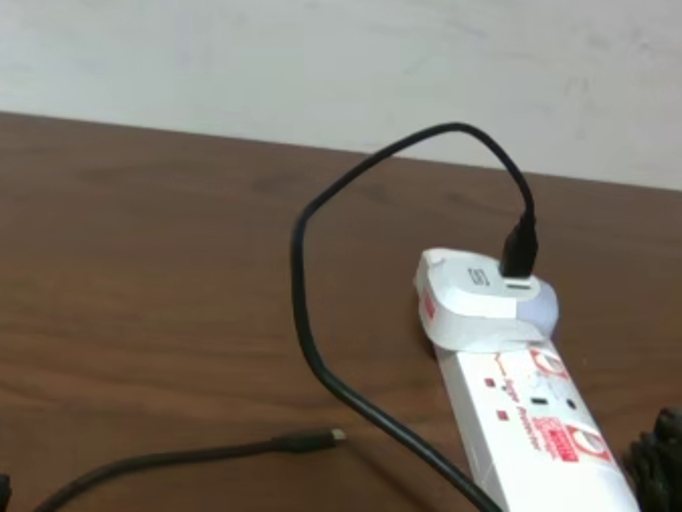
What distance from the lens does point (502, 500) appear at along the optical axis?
0.29 m

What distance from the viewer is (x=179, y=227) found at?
1.502 feet

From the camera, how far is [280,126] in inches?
23.43

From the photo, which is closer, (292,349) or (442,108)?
(292,349)

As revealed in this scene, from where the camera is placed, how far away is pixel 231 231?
1.531 feet

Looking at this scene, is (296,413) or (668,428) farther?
(296,413)

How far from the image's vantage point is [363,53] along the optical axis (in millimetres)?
564

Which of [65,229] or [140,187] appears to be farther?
[140,187]

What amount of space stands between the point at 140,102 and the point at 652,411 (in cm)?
46.2

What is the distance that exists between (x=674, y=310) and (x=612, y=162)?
0.691ft

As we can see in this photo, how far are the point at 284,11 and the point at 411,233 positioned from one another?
0.22 meters

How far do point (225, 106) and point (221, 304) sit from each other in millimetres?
250

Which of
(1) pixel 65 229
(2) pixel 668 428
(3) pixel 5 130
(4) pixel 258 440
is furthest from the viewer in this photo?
(3) pixel 5 130

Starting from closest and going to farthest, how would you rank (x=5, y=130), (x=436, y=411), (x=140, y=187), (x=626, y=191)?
1. (x=436, y=411)
2. (x=140, y=187)
3. (x=5, y=130)
4. (x=626, y=191)

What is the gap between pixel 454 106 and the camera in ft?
1.96

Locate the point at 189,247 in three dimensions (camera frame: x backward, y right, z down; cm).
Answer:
(-44.0, -10.3, -0.6)

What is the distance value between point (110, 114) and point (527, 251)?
1.309 feet

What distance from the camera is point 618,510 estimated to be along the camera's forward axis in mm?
280

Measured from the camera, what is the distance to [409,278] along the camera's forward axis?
451 millimetres

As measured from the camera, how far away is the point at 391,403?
0.35 meters

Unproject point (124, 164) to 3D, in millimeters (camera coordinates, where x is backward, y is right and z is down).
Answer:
(-526, -178, -75)

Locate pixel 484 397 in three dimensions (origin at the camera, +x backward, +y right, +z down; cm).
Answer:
(-33.1, 7.0, 7.0)

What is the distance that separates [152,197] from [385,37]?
0.24 metres
